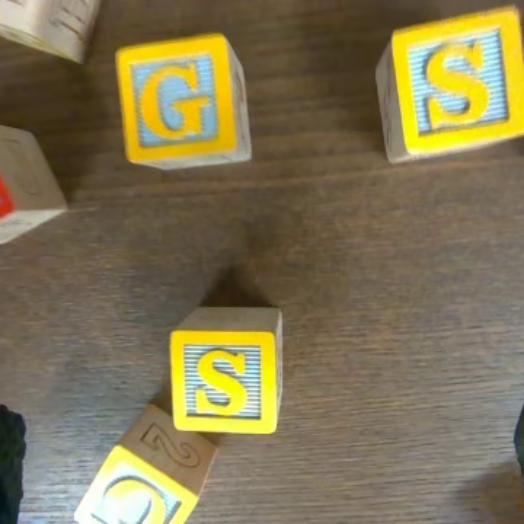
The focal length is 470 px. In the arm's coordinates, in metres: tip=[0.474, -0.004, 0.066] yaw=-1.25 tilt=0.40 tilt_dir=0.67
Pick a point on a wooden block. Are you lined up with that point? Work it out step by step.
Wooden block: at (453, 99)
Going straight down, the gripper lands at: (272, 371)
Gap right in the picture ≈ 0.045 m
Gap up in the picture ≈ 0.073 m
Picture right, in the arm's axes = (cos(yaw), sin(yaw)) = (cos(-1.25), sin(-1.25)) = (0.315, -0.949)
Picture up, in the arm's axes = (-sin(yaw), cos(yaw)) = (0.949, 0.315)
Move = gap right · picture right + gap up · picture up = 0.045 · (0.315, -0.949) + 0.073 · (0.949, 0.315) = (0.083, -0.020) m
New position = tip + move = (0.474, -0.004) + (0.083, -0.020) = (0.557, -0.024) m
Distance to move = √(0.083² + (-0.020)²) = 0.085 m
Lined up (within 0.02 m)? 0.085 ≥ 0.02, so no
